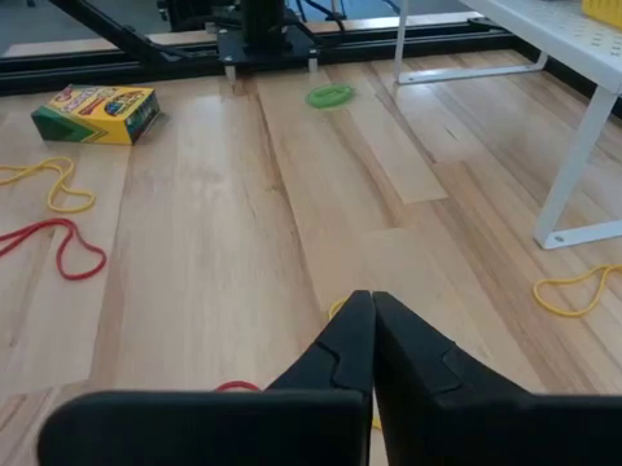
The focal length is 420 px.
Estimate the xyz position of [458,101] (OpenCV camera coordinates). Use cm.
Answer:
(17.4, -15.6, 48.6)

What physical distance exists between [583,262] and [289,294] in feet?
0.709

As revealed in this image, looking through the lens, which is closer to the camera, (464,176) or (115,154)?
(464,176)

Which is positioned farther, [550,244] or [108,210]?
[108,210]

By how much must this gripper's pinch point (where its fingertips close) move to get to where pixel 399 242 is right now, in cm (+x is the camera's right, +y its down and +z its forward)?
(5.1, -1.2, 20.9)

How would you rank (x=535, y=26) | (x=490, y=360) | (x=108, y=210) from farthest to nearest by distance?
(x=108, y=210)
(x=535, y=26)
(x=490, y=360)

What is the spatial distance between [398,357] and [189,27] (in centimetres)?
76.5

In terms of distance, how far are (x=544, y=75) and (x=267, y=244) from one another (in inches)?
18.07

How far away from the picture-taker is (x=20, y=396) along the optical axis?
9.42 inches

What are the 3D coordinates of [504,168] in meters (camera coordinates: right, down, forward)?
(0.183, -0.061, 0.384)

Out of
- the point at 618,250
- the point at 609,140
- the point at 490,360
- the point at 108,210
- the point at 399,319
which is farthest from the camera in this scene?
the point at 609,140

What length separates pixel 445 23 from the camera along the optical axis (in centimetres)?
63.5

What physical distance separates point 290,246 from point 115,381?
14.2 centimetres

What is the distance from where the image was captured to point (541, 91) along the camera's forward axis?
504mm

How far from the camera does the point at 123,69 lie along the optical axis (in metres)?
0.531

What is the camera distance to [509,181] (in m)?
0.369

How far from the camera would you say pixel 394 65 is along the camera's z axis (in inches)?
20.36

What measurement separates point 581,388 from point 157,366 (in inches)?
9.58

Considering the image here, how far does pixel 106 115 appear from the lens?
1.378ft

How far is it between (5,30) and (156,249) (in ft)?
10.046

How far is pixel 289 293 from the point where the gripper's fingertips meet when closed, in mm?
181

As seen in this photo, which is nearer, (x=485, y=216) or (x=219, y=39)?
(x=485, y=216)

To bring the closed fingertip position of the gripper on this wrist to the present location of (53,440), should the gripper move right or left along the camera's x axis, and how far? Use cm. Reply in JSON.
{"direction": "left", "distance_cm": 3.9}

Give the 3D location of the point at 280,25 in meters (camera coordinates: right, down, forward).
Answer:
(-0.038, -0.267, 0.540)

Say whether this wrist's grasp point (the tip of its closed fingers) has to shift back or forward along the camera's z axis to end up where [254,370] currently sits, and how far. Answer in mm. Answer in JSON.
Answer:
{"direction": "forward", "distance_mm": 136}

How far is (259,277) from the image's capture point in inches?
11.67

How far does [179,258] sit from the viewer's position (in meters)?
0.313
